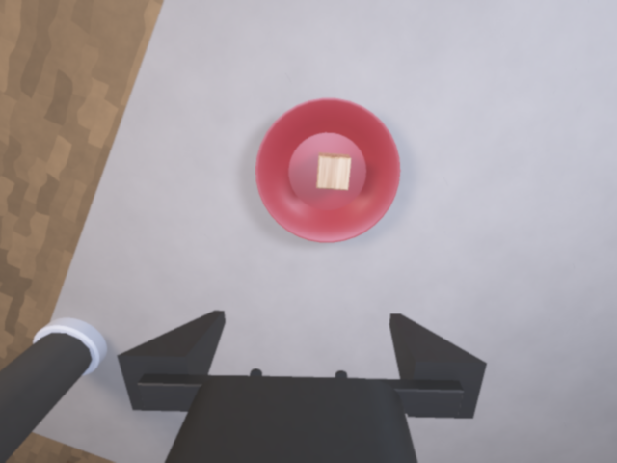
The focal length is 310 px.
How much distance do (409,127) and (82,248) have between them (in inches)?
16.86

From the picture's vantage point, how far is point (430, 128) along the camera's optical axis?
1.116ft

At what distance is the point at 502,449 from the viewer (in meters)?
0.517

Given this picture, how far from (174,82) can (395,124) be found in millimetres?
241

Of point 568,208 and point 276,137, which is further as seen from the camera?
point 568,208

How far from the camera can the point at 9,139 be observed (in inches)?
50.03

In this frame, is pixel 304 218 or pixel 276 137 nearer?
pixel 276 137

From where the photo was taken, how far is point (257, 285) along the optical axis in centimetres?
42.0

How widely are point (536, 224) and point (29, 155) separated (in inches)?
66.83

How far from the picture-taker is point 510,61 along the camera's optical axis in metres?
0.313

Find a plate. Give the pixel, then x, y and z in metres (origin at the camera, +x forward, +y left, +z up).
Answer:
(298, 169), at (0.358, 0.011, 0.071)

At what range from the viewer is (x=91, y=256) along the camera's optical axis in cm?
41.3

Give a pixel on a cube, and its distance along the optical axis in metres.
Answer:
[334, 171], 0.324 metres

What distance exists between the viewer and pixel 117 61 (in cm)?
115.3

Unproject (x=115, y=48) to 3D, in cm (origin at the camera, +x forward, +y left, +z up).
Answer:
(113.9, 68.8, 65.3)

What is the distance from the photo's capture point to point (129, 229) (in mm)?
397

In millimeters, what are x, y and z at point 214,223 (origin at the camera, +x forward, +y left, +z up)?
(390, 115, 10)

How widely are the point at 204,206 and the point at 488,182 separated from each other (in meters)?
0.338
